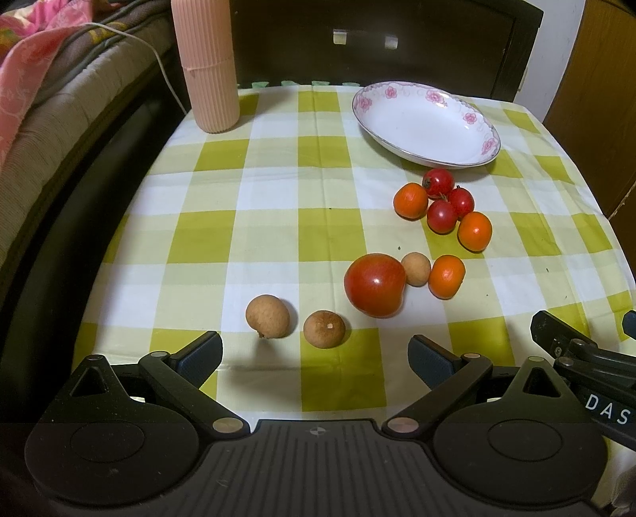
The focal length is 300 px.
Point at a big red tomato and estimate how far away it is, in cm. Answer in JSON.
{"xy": [376, 278], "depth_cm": 18.3}
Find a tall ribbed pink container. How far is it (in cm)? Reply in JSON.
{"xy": [206, 96], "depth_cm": 26.9}
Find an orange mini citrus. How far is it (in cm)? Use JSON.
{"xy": [445, 280], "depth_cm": 19.9}
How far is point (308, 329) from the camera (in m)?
0.184
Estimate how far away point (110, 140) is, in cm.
23.6
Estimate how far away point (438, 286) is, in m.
0.202
